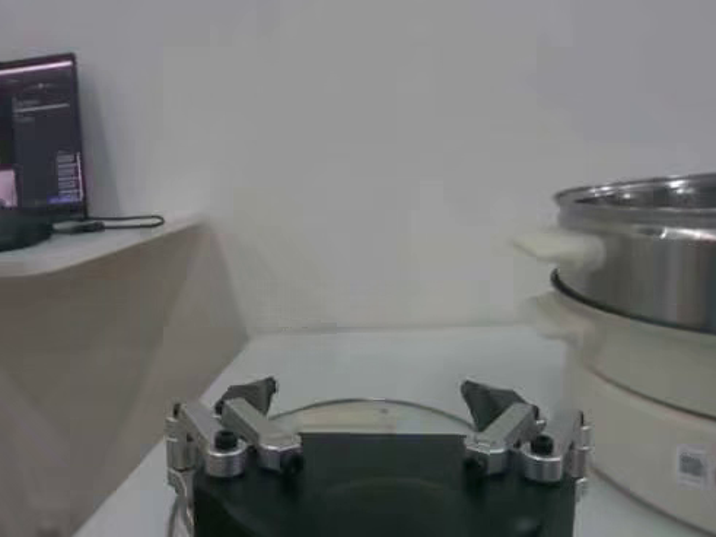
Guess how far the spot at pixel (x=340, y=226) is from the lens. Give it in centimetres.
Approximately 74.2 centimetres.
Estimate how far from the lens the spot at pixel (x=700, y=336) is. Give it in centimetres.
Approximately 29.2 centimetres.
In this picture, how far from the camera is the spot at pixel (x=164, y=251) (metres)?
Approximately 0.793 metres.
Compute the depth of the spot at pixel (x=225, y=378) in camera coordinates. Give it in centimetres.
Approximately 65.1 centimetres.
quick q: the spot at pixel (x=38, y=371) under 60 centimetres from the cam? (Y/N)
N.
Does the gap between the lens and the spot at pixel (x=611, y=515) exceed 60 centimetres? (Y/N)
N.
